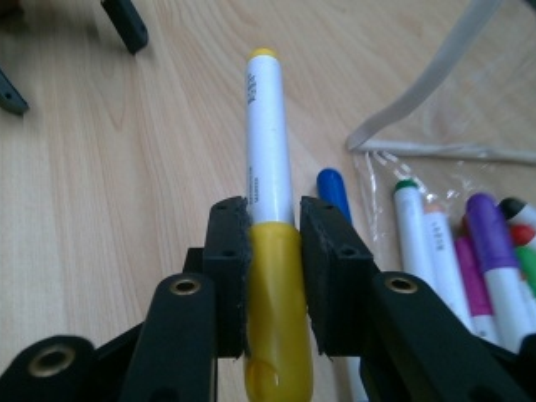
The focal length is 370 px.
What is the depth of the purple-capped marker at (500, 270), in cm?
19.0
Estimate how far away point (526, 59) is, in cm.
35.6
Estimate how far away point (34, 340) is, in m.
0.161
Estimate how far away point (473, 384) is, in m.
0.047
